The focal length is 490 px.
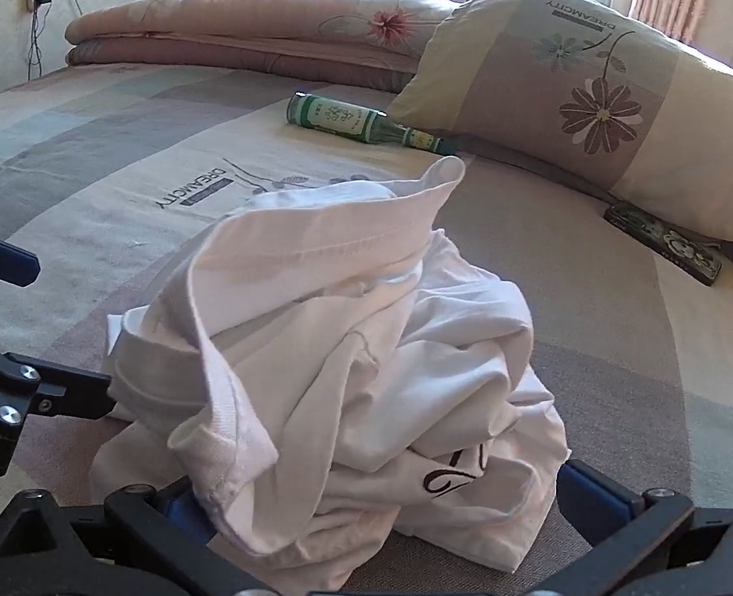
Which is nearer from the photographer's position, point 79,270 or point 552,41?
point 79,270

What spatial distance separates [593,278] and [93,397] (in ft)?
1.363

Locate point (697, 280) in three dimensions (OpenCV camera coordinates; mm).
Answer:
(384, -29, 476)

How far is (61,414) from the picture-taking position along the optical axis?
148mm

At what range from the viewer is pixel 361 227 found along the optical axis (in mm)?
165

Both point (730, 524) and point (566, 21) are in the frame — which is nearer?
point (730, 524)

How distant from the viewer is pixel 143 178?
1.620 ft

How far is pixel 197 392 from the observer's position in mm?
122

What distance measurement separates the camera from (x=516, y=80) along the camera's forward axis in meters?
0.593

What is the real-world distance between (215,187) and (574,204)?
1.403 ft

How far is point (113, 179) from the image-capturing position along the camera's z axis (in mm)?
487

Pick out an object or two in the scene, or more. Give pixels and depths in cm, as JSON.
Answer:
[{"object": "remote", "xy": [665, 242], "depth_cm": 51.5}, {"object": "pillow", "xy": [616, 114], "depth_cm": 54.5}]

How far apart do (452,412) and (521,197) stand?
44.0 cm

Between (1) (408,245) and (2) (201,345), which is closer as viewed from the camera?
(2) (201,345)

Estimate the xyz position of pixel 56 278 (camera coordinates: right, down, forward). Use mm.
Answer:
(-250, -21, 336)

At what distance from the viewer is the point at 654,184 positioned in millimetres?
544

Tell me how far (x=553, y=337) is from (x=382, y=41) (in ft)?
2.374

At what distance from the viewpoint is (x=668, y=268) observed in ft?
1.583
